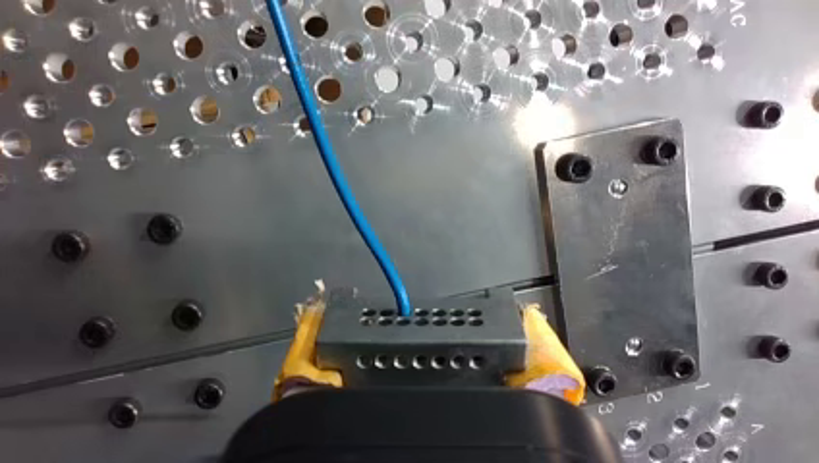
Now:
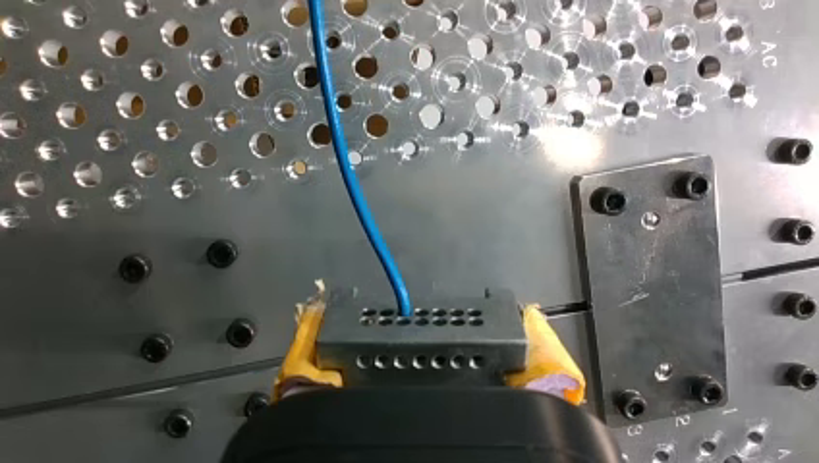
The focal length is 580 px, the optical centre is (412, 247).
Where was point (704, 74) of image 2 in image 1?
[671, 33]
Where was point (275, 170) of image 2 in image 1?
[220, 138]
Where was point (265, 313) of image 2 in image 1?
[214, 293]
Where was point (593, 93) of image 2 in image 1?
[557, 54]
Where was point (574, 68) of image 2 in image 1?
[536, 28]
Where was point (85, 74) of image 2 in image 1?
[8, 34]
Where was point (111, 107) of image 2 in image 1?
[37, 70]
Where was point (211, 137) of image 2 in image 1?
[149, 103]
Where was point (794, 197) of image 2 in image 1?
[765, 163]
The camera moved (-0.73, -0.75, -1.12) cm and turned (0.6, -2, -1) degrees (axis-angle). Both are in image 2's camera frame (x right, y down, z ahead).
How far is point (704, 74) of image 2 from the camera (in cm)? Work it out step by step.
Same point in image 1: (671, 33)
Lens distortion: small
Corrected for the turn = (671, 33) rotated by (-0.6, 2, 1) degrees = (698, 41)
Shift in y = 41 − 74 = -33 px
Pixels from centre = 41 − 247 = -206 px
Depth = (focal length × move down − pixels from centre × move ahead) ÷ shift = (580 × (-0.75) − (-206) × (-1.12)) ÷ (-33) = (-435 − 230.72) ÷ (-33) = -665.72 ÷ (-33) = 20.2 cm
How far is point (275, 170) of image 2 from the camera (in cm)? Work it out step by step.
Same point in image 1: (220, 138)
Lens distortion: small
Corrected for the turn = (220, 138) rotated by (-0.6, 2, 1) degrees = (244, 142)
Shift in x = 244 − 275 = -31 px
Pixels from centre = 244 − 412 = -168 px
Depth = (focal length × move right − pixels from centre × move ahead) ÷ shift = (580 × (-0.73) − (-168) × (-1.12)) ÷ (-31) = (-423.4 − 188.16) ÷ (-31) = -611.56 ÷ (-31) = 19.7 cm
